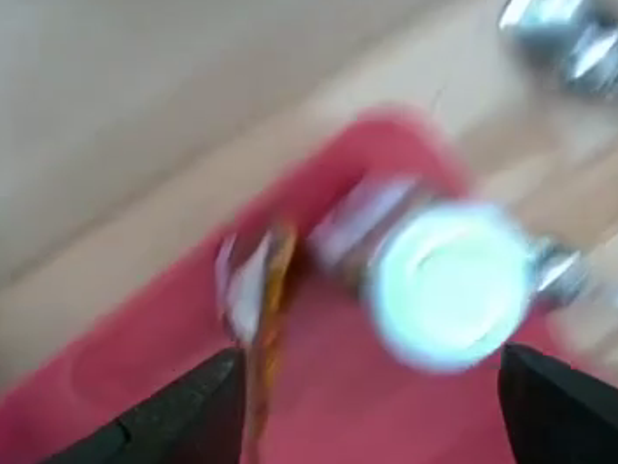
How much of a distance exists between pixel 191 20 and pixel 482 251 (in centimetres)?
15.9

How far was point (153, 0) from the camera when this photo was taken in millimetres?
238

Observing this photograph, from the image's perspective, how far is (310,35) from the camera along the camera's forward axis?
248 millimetres

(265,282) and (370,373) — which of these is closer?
(265,282)

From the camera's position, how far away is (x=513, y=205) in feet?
0.884

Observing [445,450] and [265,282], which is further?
[445,450]

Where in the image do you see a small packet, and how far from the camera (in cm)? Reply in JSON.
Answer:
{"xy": [254, 293], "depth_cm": 22.7}

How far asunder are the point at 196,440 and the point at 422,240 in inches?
3.62

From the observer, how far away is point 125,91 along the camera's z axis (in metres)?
0.240

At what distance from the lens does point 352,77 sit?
25.2cm

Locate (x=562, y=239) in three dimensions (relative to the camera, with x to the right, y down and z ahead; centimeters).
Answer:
(12.5, 0.4, 27.5)

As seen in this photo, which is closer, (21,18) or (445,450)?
(21,18)

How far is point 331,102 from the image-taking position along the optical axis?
0.252 meters

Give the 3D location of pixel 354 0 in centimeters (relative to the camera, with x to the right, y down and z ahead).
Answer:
(2.0, -9.9, 24.9)

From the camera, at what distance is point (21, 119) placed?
0.774 ft

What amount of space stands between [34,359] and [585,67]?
0.277m

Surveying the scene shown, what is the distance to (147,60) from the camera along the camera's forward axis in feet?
0.787

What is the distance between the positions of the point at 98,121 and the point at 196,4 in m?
0.063
